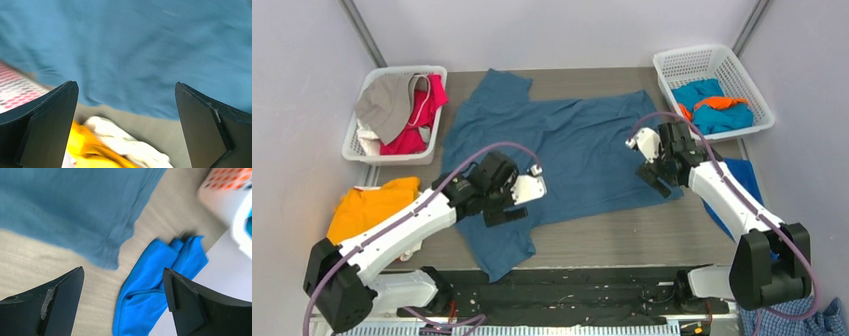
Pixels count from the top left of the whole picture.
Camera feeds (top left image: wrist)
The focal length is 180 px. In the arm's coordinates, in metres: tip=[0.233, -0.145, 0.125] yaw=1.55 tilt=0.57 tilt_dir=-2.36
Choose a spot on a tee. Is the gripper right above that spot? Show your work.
Tee: pixel (130, 19)
Spot straight below the gripper: (161, 39)
Gap right in the image ≈ -0.044 m
Gap up in the image ≈ 0.021 m
Image right, in the arm's axes = (cos(yaw), sin(yaw)) = (cos(1.55), sin(1.55)) = (0.021, 1.000)
Image up, in the arm's axes = (-sin(yaw), cos(yaw)) = (-1.000, 0.021)
Move = gap right · image right + gap up · image up = -0.044 · (0.021, 1.000) + 0.021 · (-1.000, 0.021) = (-0.022, -0.044) m
Goal = tip + move = (0.233, -0.145) + (-0.022, -0.044) = (0.211, -0.189) m
Distance to move = √((-0.022)² + (-0.044)²) = 0.049 m
Lined up (within 0.02 m)? 0.049 ≥ 0.02, so no
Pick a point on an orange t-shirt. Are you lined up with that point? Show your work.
Orange t-shirt: pixel (97, 151)
Spot straight below the gripper: (161, 39)
Gap right in the image ≈ -0.085 m
Gap up in the image ≈ -0.214 m
Image right, in the arm's axes = (cos(yaw), sin(yaw)) = (cos(1.55), sin(1.55)) = (0.021, 1.000)
Image up, in the arm's axes = (-sin(yaw), cos(yaw)) = (-1.000, 0.021)
Move = gap right · image right + gap up · image up = -0.085 · (0.021, 1.000) + (-0.214) · (-1.000, 0.021) = (0.212, -0.089) m
Goal = tip + move = (0.233, -0.145) + (0.212, -0.089) = (0.445, -0.234) m
Distance to move = √(0.212² + (-0.089)²) = 0.230 m
Lined up (within 0.02 m)? 0.230 ≥ 0.02, so no
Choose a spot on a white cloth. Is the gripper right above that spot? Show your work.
White cloth: pixel (134, 147)
Spot straight below the gripper: (161, 39)
Gap right in the image ≈ -0.027 m
Gap up in the image ≈ -0.215 m
Image right, in the arm's axes = (cos(yaw), sin(yaw)) = (cos(1.55), sin(1.55)) = (0.021, 1.000)
Image up, in the arm's axes = (-sin(yaw), cos(yaw)) = (-1.000, 0.021)
Move = gap right · image right + gap up · image up = -0.027 · (0.021, 1.000) + (-0.215) · (-1.000, 0.021) = (0.214, -0.032) m
Goal = tip + move = (0.233, -0.145) + (0.214, -0.032) = (0.447, -0.177) m
Distance to move = √(0.214² + (-0.032)²) = 0.216 m
Lined up (within 0.02 m)? 0.216 ≥ 0.02, so no
